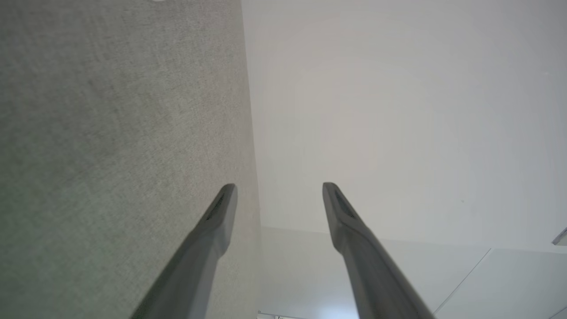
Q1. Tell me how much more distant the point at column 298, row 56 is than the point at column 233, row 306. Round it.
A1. 5 inches.

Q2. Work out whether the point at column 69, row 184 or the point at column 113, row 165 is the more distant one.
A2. The point at column 113, row 165.

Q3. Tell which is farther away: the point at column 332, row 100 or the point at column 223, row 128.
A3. The point at column 332, row 100.

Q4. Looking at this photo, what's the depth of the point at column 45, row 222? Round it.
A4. 4 inches.

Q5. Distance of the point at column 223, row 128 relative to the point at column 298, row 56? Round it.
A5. 12 inches.

